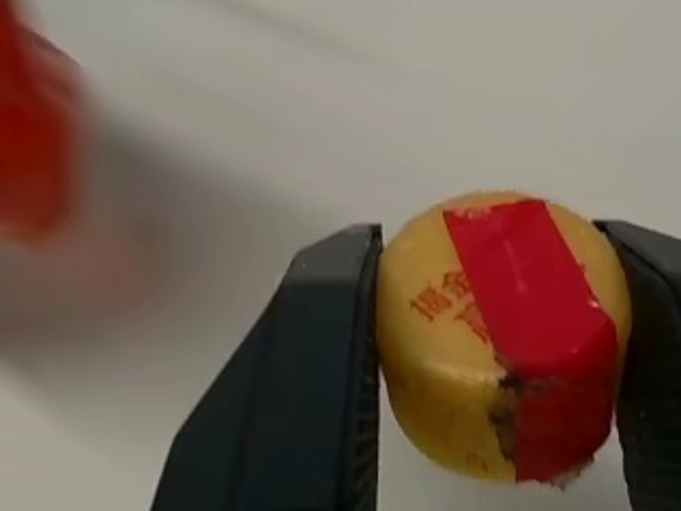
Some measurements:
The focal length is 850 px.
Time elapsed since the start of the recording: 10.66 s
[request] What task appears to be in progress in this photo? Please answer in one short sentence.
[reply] The gripper appears to be grasping a rounded yellow object between its two jaws.
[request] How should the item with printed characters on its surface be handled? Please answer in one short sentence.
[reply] It should be handled with gentle, even pressure so that its surface is not damaged further.
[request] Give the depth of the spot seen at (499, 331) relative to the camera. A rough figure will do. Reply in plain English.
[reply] 78 mm or so.
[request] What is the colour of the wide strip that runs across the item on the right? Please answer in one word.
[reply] Red
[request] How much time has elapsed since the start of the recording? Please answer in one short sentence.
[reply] The elapsed time is 10.66 seconds.
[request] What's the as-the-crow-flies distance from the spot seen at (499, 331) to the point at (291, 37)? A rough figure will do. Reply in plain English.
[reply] roughly 192 mm
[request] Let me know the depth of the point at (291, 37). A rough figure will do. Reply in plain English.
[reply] Somewhere near 252 mm.
